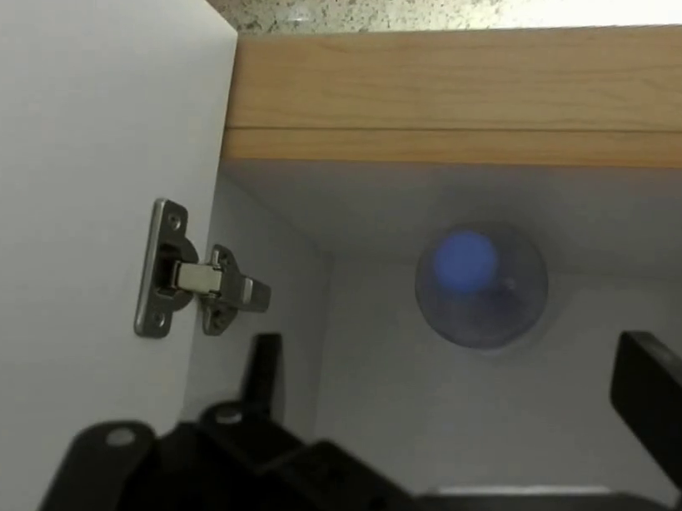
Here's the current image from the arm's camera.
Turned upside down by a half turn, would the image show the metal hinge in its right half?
Yes.
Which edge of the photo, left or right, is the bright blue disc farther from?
Left.
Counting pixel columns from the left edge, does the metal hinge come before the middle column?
Yes.
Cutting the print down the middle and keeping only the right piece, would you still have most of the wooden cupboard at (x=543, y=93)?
Yes.
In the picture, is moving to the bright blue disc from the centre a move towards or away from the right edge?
Towards.
